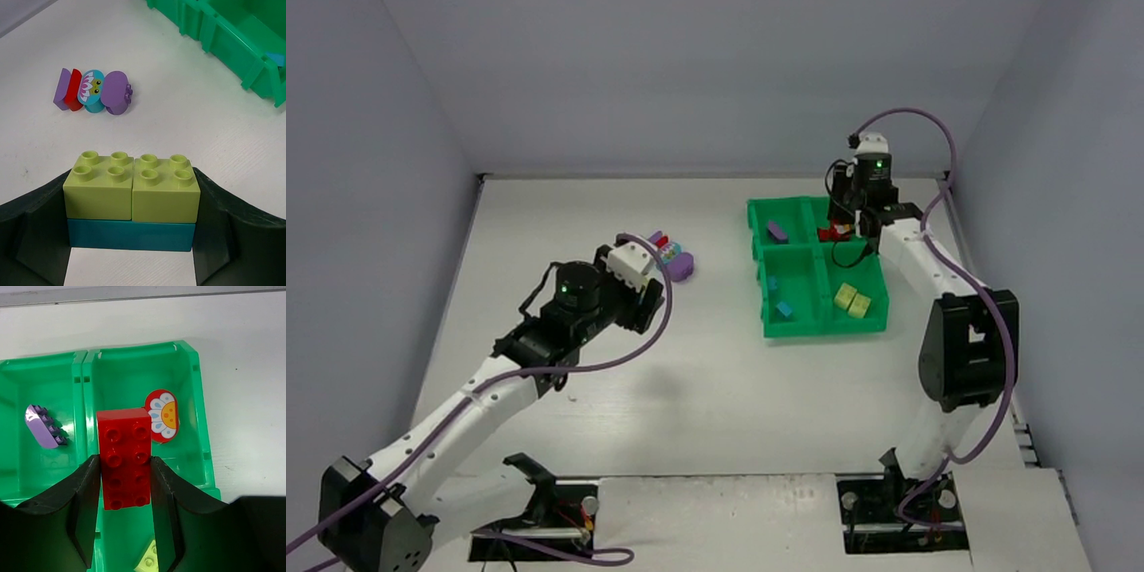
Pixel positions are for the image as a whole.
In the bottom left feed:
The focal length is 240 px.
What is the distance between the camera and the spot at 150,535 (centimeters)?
28.6 cm, roughly.
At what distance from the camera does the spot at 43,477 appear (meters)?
That's 0.296 m.
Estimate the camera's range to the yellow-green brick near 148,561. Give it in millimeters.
Maybe 265 mm.
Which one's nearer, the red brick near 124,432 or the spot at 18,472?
The red brick near 124,432, by the look of it.
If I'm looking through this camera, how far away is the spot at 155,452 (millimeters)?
Looks like 304 mm.
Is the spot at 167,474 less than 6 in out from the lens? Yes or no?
yes
